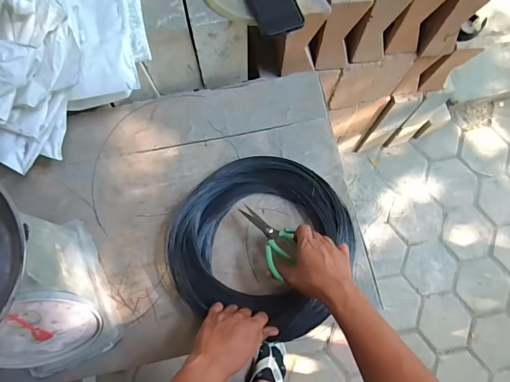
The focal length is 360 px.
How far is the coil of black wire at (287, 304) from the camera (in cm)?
66.6
